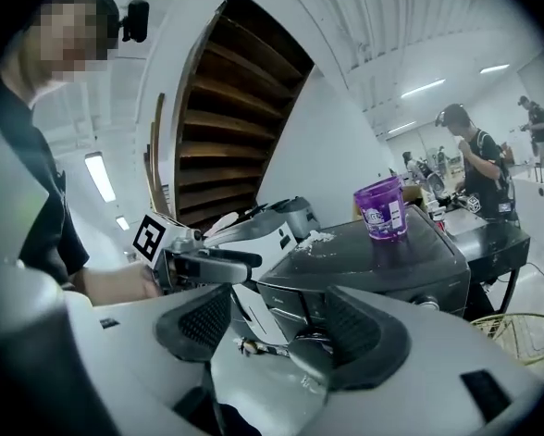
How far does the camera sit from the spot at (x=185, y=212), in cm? ~150.6 centimetres
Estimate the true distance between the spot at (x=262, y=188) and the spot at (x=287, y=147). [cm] ~68.7 centimetres
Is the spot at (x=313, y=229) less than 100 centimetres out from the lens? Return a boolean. False
